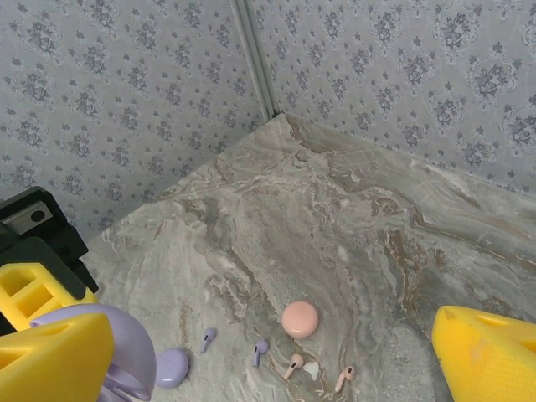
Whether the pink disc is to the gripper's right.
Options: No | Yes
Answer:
Yes
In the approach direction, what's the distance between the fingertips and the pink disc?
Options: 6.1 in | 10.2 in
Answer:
10.2 in
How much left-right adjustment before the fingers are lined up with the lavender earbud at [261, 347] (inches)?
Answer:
left: 0.4 in
